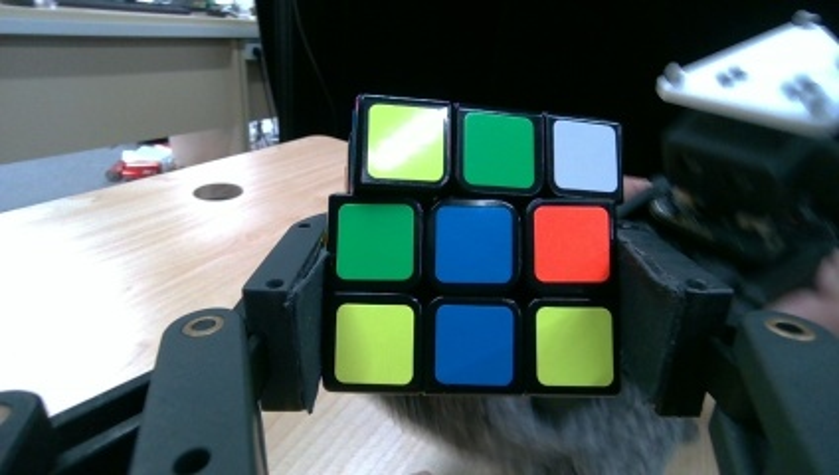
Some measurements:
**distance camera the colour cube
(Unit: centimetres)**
About 9.0 centimeters.

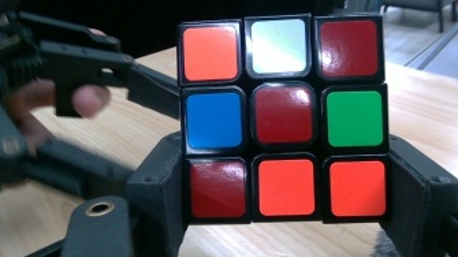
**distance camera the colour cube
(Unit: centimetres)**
About 8.4 centimeters.

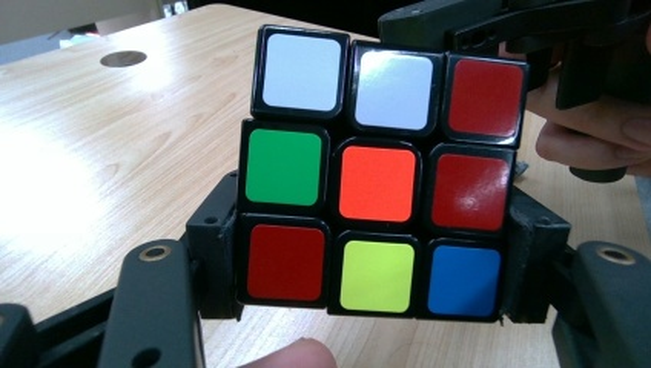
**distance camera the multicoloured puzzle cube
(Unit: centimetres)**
About 7.6 centimeters.

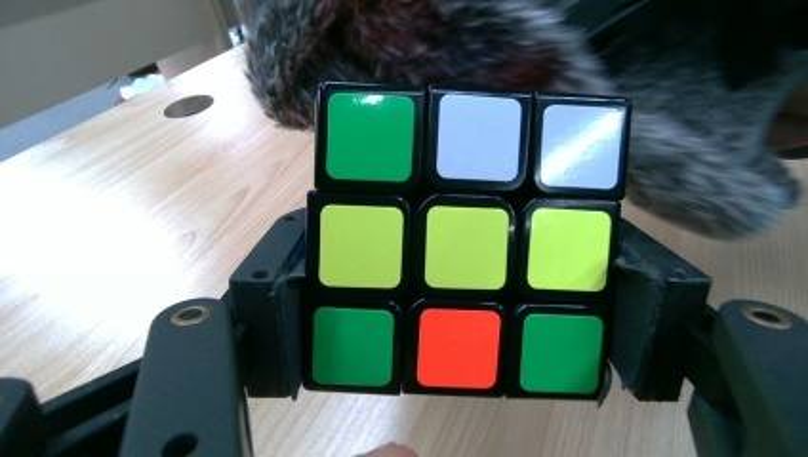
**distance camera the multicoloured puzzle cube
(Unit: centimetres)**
About 7.5 centimeters.

